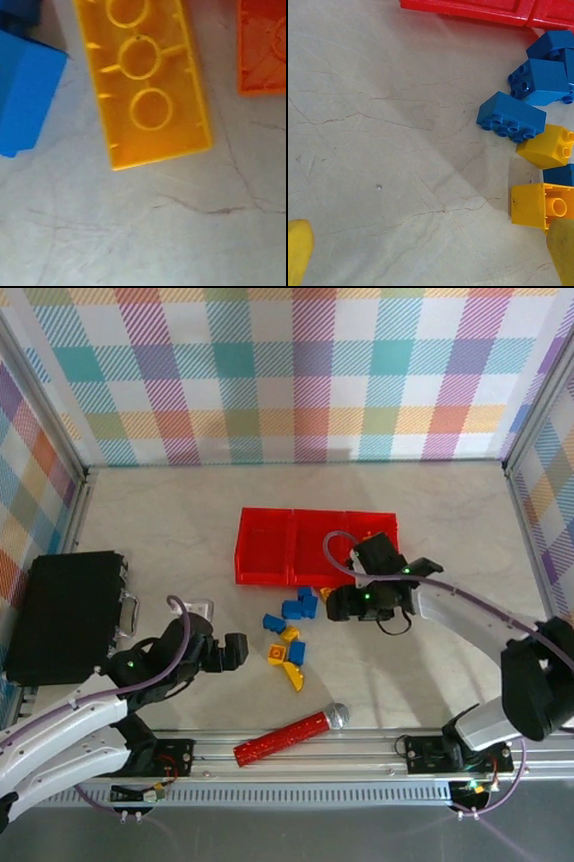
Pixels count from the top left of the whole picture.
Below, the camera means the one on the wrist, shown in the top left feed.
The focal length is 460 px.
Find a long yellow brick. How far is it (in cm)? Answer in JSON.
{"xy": [140, 62], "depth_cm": 14.0}
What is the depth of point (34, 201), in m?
0.183
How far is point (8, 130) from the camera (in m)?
0.155
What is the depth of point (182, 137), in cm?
13.6
